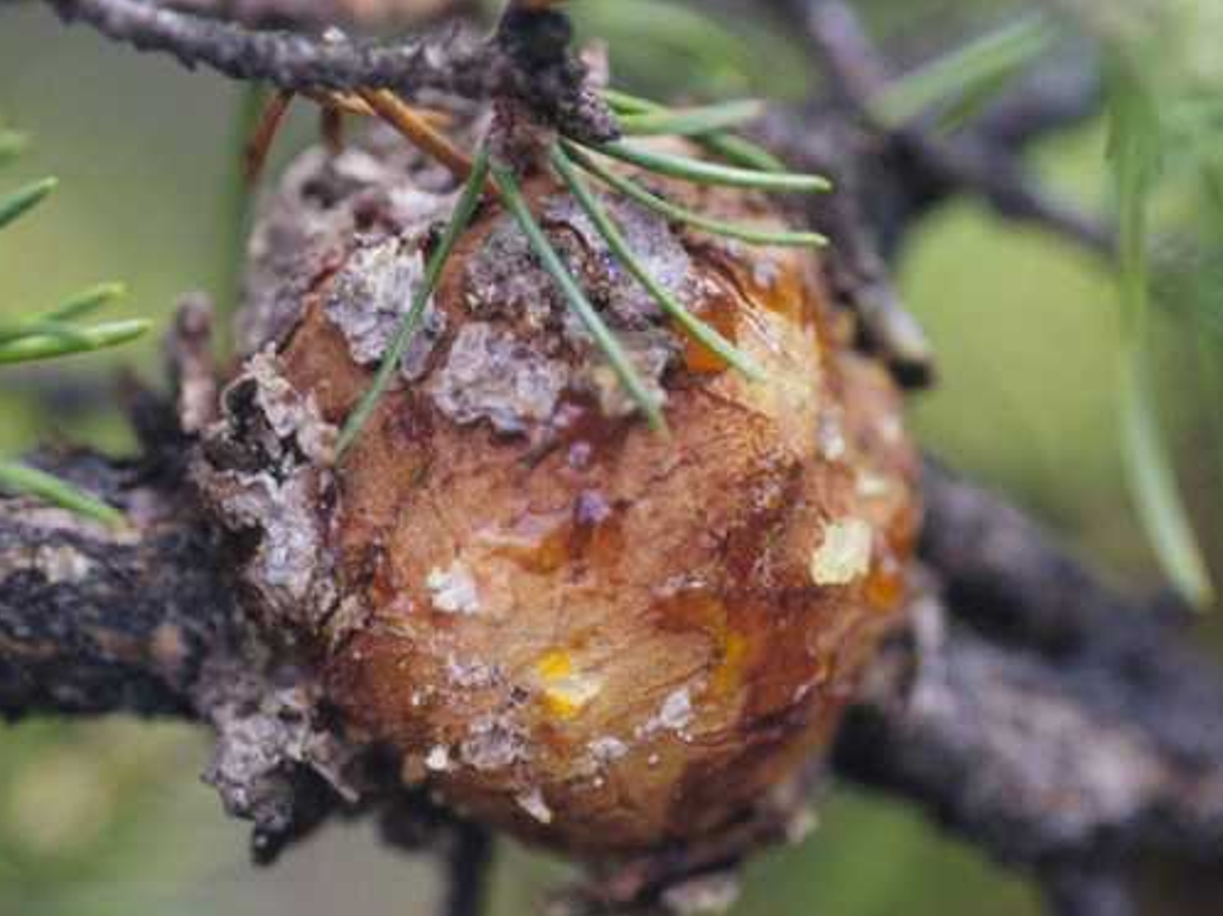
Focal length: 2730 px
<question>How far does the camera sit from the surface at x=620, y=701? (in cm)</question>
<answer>That's 23.1 centimetres.</answer>
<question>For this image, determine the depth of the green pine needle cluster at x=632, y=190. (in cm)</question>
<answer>Around 21.5 centimetres.</answer>
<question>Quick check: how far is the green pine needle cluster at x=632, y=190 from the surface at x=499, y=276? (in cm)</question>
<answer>My estimate is 1.6 centimetres.</answer>
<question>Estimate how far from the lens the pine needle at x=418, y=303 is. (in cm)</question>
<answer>Its depth is about 21.8 centimetres.</answer>
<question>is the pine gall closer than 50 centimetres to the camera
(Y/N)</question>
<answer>Y</answer>
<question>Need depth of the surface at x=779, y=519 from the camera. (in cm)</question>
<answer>That's 23.2 centimetres.</answer>
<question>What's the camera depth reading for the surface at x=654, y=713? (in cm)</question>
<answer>I'd say 23.3 centimetres.</answer>
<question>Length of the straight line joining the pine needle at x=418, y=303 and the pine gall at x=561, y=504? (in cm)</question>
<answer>The distance is about 2.2 centimetres.</answer>
